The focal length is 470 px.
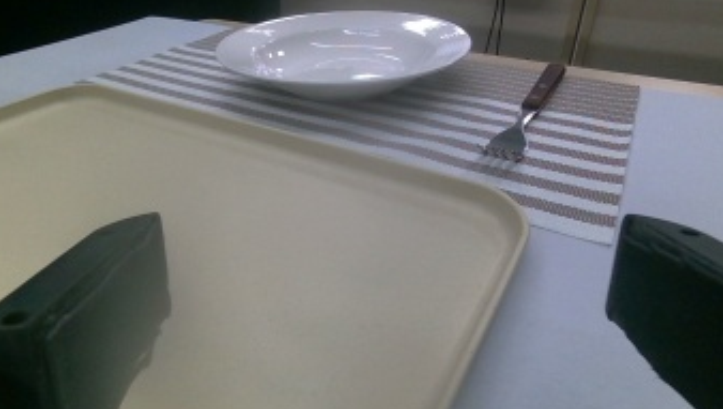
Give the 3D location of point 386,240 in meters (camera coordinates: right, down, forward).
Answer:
(0.011, 0.017, 0.218)

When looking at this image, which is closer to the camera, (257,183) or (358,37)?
(257,183)

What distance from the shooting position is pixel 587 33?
1356 mm

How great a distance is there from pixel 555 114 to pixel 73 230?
317 millimetres

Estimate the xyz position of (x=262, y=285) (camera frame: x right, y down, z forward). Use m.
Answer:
(-0.042, 0.034, 0.195)

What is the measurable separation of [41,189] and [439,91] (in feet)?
0.951

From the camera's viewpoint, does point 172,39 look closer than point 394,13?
No

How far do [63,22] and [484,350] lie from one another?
3.769 feet

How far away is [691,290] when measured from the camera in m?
0.074

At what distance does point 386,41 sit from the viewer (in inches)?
17.27

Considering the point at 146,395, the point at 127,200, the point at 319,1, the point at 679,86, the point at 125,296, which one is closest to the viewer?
the point at 125,296

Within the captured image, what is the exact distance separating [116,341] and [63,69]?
0.490m

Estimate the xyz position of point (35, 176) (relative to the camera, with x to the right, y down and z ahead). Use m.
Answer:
(-0.198, -0.017, 0.273)

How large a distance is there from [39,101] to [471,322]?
369 millimetres

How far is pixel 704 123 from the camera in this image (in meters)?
0.326

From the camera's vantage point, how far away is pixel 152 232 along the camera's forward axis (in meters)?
0.079

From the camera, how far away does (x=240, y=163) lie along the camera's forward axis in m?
0.280

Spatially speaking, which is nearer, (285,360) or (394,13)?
(285,360)

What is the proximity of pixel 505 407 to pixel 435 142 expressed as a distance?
0.611 feet

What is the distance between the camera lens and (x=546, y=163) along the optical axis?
0.282m

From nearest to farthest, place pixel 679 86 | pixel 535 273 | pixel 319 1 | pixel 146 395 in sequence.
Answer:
1. pixel 146 395
2. pixel 535 273
3. pixel 679 86
4. pixel 319 1

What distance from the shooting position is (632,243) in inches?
3.34

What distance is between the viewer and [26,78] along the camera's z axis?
0.434 meters
